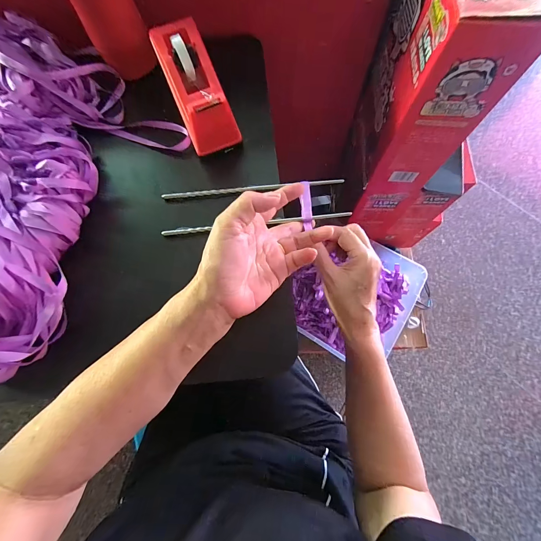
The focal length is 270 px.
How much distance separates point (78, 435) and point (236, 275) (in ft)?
0.563

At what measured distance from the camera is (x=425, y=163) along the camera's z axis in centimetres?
45.5

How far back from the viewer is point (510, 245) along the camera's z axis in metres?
1.139

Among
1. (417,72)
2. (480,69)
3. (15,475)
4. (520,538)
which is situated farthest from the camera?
(520,538)

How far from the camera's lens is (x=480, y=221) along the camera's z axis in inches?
45.85

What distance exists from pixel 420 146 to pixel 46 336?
1.768 feet

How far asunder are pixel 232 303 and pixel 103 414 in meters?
0.133

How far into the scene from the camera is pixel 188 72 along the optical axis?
324 mm

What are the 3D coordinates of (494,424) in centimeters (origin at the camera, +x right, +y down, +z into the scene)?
(77.2, 53.2, 94.3)

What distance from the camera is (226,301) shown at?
22.8cm

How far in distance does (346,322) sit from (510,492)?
1144 mm

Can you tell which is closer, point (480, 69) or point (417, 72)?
point (480, 69)

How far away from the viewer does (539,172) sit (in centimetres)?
126.6

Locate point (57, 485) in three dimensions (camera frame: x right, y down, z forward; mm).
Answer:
(-167, 169, 214)

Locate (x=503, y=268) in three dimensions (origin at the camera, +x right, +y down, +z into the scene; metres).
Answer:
(0.943, -0.008, 1.106)

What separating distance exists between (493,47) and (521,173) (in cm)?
136.6

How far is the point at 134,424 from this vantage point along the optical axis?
24.7 centimetres

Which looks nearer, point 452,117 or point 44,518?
point 44,518

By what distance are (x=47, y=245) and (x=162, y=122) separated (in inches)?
8.32

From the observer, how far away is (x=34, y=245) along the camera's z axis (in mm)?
289

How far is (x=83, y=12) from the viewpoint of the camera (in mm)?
333

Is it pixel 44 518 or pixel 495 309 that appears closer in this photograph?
pixel 44 518

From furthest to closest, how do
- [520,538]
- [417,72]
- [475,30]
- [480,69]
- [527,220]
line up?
1. [527,220]
2. [520,538]
3. [417,72]
4. [480,69]
5. [475,30]
